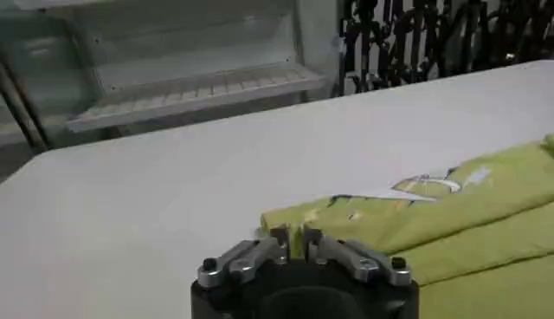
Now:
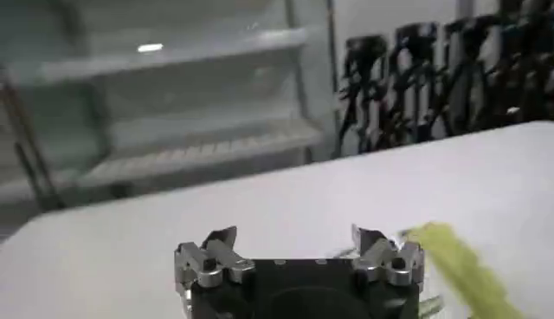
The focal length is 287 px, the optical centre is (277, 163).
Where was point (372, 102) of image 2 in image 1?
[374, 45]
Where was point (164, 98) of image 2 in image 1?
[152, 38]
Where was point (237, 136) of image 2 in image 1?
[233, 80]
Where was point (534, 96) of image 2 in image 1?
[531, 43]
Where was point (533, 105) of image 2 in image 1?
[529, 51]
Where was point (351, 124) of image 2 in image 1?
[348, 71]
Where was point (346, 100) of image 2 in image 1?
[345, 45]
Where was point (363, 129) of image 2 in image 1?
[361, 75]
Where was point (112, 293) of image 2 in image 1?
[146, 212]
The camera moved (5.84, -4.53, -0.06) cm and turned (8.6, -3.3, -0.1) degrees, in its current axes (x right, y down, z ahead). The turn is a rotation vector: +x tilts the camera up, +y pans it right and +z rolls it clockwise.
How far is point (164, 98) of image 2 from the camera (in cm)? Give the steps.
Same point in image 1: (152, 38)
Lens distortion: small
Without the rotation = (152, 38) rotated by (-8.6, 3.3, 0.1) degrees = (177, 88)
Disparity in x = 177 - 164 = 13 px
Pixels from centre = 177 - 277 = -100 px
Depth = (focal length · move right - pixels from centre · move ahead) / disparity = (287 · 5.84 - (-100) · (-0.06)) / 13 = (1676.08 - 6) / 13 = 1670.08 / 13 = 128.5 cm
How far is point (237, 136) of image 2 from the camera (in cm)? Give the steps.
Same point in image 1: (233, 80)
Lens distortion: small
Without the rotation = (233, 80) rotated by (-8.6, 3.3, 0.1) degrees = (251, 125)
Disparity in x = 251 - 237 = 14 px
Pixels from centre = 251 - 277 = -26 px
Depth = (focal length · move right - pixels from centre · move ahead) / disparity = (287 · 5.84 - (-26) · (-0.06)) / 14 = (1676.08 - 1.56) / 14 = 1674.52 / 14 = 119.6 cm
